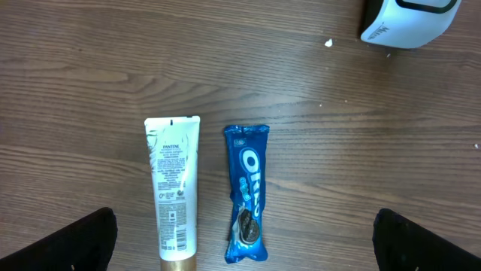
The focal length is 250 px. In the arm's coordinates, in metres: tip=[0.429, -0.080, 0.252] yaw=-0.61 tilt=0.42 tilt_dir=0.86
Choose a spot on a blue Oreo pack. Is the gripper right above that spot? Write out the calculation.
Blue Oreo pack: pixel (246, 138)
Where the gripper would land: (233, 155)
Gap right in the picture ≈ 0.017 m
Gap up in the picture ≈ 0.023 m
Picture right, in the arm's axes = (cos(yaw), sin(yaw)) = (cos(-0.61), sin(-0.61)) = (0.820, -0.573)
Picture up, in the arm's axes = (-sin(yaw), cos(yaw)) = (0.573, 0.820)
Move = gap right × picture right + gap up × picture up = 0.017 × (0.820, -0.573) + 0.023 × (0.573, 0.820) = (0.027, 0.009) m
Target = tip + move = (0.429, -0.080) + (0.027, 0.009) = (0.456, -0.071) m
Distance to move = √(0.027² + 0.009²) = 0.028 m
Lined up (within 0.02 m)? 0.028 ≥ 0.02, so no
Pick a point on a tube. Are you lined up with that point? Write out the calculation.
Tube: pixel (173, 132)
Where the gripper would land: (233, 155)
Gap right in the picture ≈ -0.082 m
Gap up in the picture ≈ 0.030 m
Picture right, in the arm's axes = (cos(yaw), sin(yaw)) = (cos(-0.61), sin(-0.61)) = (0.820, -0.573)
Picture up, in the arm's axes = (-sin(yaw), cos(yaw)) = (0.573, 0.820)
Move = gap right × picture right + gap up × picture up = -0.082 × (0.820, -0.573) + 0.030 × (0.573, 0.820) = (-0.050, 0.072) m
Target = tip + move = (0.429, -0.080) + (-0.050, 0.072) = (0.379, -0.008) m
Distance to move = √((-0.050)² + 0.072²) = 0.088 m
Lined up (within 0.02 m)? 0.088 ≥ 0.02, so no
